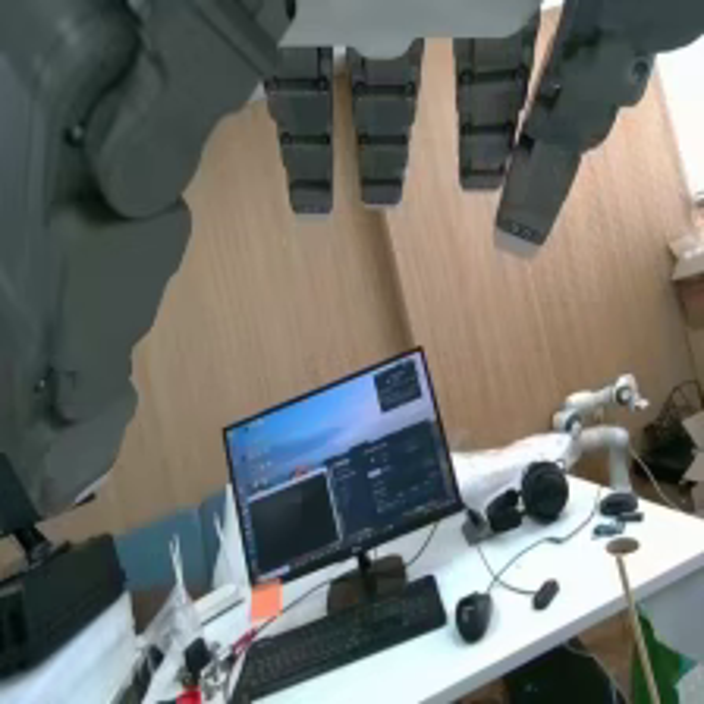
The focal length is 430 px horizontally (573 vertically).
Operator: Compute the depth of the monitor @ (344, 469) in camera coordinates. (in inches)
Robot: It's about 42.3 inches away.
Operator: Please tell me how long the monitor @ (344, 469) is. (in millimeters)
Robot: Approximately 531 millimeters.
